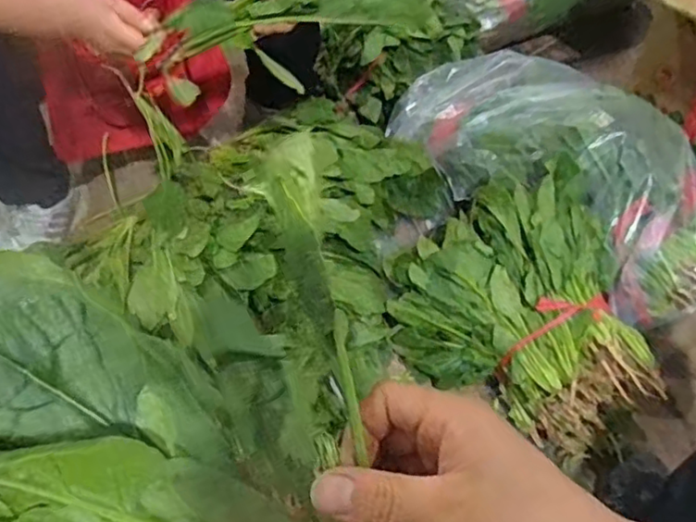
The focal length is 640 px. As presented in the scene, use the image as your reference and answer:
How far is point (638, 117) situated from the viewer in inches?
42.85

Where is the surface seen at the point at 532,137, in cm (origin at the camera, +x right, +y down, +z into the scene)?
(30.7, -20.6, 107.2)

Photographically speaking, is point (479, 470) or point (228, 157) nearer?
point (479, 470)

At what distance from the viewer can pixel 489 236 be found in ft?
3.163

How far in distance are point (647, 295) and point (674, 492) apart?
1.085 feet

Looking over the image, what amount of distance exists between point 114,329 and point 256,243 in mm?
669

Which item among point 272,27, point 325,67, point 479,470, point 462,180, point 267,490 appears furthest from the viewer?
point 325,67

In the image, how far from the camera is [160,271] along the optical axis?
101.5 centimetres

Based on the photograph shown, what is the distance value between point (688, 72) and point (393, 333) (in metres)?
0.743

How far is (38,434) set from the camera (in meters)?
0.291

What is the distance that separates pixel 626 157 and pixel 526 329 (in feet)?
1.026

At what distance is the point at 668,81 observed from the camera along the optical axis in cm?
124.5

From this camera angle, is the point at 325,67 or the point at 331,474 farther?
the point at 325,67

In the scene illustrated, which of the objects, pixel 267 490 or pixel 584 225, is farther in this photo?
pixel 584 225

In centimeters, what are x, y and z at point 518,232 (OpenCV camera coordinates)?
(25.0, -4.1, 94.0)

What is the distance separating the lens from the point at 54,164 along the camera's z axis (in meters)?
1.082

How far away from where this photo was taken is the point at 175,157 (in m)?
0.910

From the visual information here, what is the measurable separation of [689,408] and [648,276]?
236 mm

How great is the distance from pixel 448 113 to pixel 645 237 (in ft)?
1.282

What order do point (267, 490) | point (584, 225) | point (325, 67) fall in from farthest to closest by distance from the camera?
point (325, 67), point (584, 225), point (267, 490)

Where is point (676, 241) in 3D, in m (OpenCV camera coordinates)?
(0.480, -0.029, 0.950)

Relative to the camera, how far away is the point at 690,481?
67.8cm

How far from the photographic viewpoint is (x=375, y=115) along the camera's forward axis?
4.377 feet
